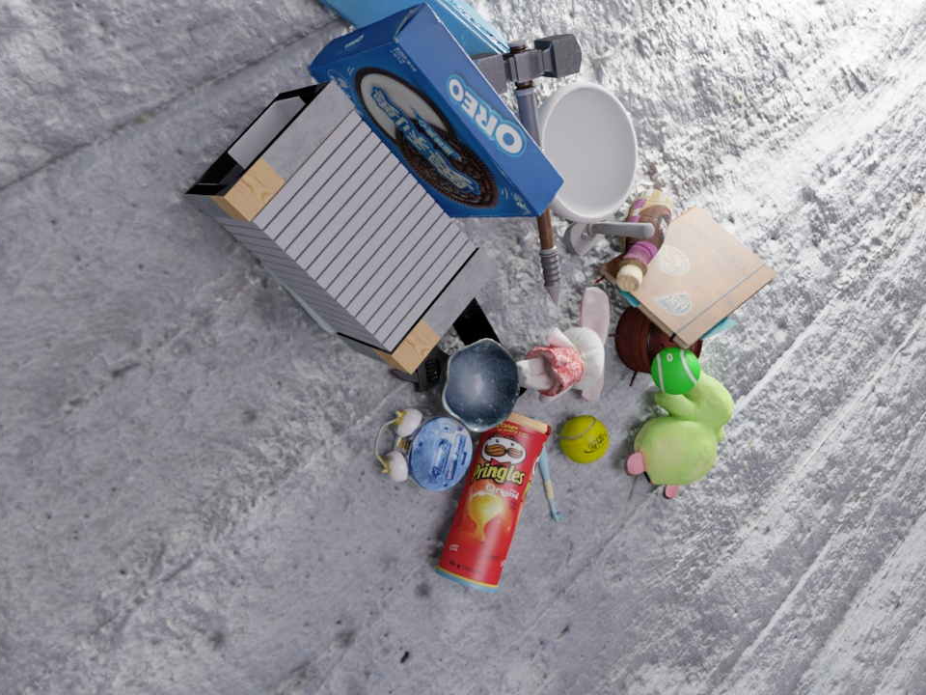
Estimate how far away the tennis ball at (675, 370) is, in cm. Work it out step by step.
Edges: (650, 371), (700, 371)
Physical span ≈ 6.8 cm
Span in the image = 700 - 650 = 50 px
Focal length ≈ 890 px
Depth = focal length × physical span / span in the image = 890 × 6.8 / 50 = 121.0 cm
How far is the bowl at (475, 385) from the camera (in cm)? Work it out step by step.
Edges: (482, 338), (481, 432)
Physical span ≈ 11.2 cm
Span in the image = √((482 - 481)² + (432 - 338)²) = 94 px
Depth = focal length × physical span / span in the image = 890 × 11.2 / 94 = 106.0 cm
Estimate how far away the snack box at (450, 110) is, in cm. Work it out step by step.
Edges: (359, 29), (541, 214)
Physical span ≈ 27.5 cm
Span in the image = √((541 - 359)² + (214 - 29)²) = 260 px
Depth = focal length × physical span / span in the image = 890 × 27.5 / 260 = 94.1 cm
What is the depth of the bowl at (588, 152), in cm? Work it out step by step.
Edges: (586, 81), (586, 222)
Physical span ≈ 18.3 cm
Span in the image = 222 - 81 = 141 px
Depth = focal length × physical span / span in the image = 890 × 18.3 / 141 = 115.5 cm
